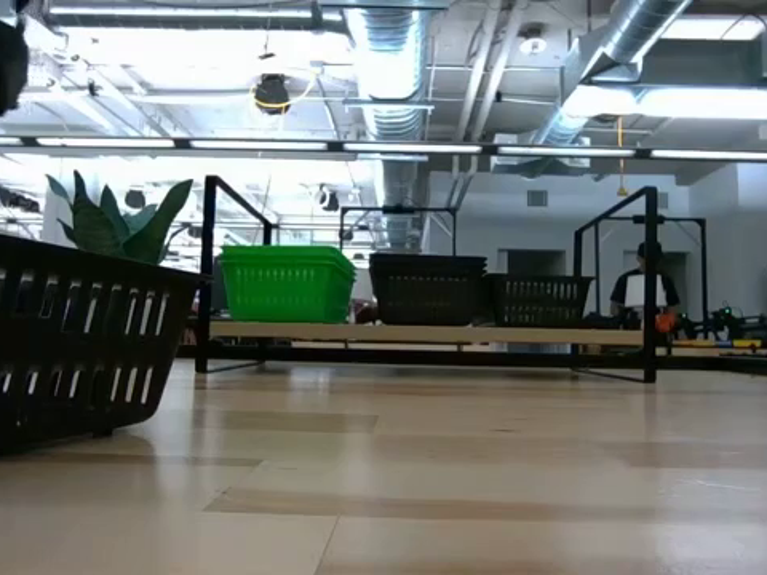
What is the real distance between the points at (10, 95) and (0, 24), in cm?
4.0
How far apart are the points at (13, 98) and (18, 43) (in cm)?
4.1
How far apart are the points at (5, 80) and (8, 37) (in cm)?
2.4
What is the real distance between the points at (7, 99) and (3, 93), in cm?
1.0
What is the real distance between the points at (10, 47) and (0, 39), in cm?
0.5
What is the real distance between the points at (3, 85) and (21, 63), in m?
0.021
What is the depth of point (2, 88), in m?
0.303
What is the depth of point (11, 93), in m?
0.318
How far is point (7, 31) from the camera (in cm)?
29.5
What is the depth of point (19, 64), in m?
0.311
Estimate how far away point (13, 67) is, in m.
0.304
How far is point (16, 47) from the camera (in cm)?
30.0
